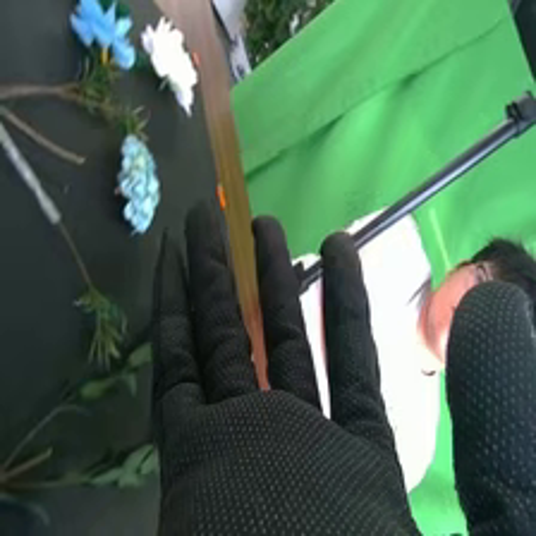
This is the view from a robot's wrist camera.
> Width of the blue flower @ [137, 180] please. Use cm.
2.7 cm
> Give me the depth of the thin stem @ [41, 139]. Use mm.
176 mm
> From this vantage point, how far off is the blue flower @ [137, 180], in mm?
212 mm
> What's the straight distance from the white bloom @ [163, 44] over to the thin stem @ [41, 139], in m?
0.178 m
